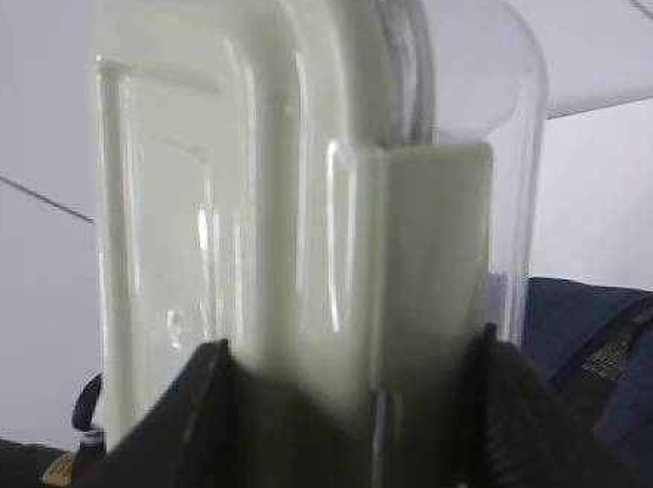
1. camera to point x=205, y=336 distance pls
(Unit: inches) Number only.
4.9
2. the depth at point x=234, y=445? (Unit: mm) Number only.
104
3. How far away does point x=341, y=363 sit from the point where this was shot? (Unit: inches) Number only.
3.8
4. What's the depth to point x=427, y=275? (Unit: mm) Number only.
96
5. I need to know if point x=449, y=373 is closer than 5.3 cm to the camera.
no
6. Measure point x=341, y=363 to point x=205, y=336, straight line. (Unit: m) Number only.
0.036
